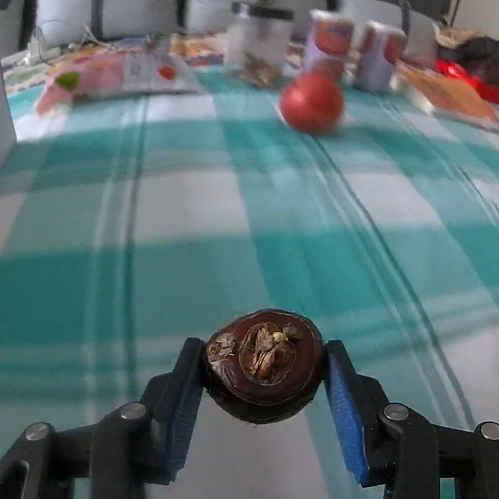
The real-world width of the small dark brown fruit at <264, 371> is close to 36 millimetres.
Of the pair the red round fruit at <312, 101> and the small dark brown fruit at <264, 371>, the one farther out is the red round fruit.
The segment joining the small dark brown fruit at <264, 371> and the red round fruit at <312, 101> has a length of 272 millimetres.
